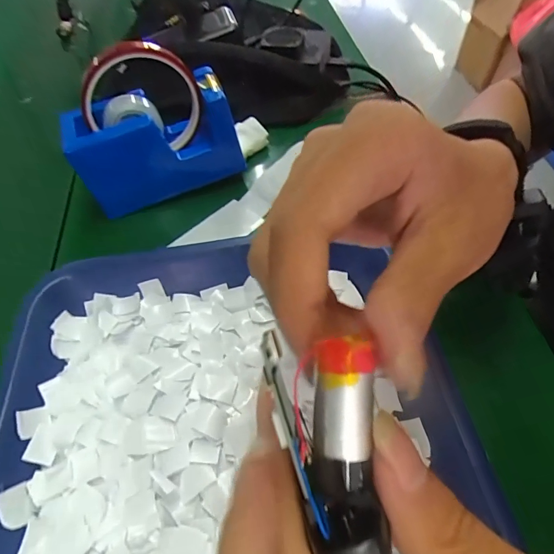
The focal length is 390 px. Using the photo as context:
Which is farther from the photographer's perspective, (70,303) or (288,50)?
(288,50)

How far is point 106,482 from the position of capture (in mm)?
203

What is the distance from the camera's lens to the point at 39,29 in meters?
0.548

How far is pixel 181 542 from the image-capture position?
184 mm

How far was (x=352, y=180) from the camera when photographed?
109mm

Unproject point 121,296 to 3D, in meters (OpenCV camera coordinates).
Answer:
(-0.111, 0.014, 0.279)

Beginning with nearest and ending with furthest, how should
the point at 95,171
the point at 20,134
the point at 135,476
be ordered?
the point at 135,476 < the point at 95,171 < the point at 20,134

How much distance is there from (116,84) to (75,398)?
30.7cm

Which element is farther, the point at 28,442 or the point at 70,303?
the point at 70,303

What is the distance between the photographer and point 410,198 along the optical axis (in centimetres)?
12.7

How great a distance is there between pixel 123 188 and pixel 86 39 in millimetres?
411

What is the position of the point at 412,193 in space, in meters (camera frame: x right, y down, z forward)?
(0.044, -0.027, 0.126)

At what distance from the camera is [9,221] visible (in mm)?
826

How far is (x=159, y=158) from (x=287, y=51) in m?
0.195

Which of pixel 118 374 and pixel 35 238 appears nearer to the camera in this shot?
pixel 118 374

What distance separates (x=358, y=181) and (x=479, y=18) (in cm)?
227.5

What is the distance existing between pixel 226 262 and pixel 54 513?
0.563 ft

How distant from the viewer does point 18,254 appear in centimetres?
89.8

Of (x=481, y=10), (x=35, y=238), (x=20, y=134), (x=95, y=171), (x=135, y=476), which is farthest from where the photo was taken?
(x=481, y=10)

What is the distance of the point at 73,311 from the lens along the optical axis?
0.273 meters

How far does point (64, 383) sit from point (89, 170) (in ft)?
0.539

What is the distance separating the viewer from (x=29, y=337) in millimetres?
249

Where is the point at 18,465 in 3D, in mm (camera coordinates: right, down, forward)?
(-136, 99, 204)
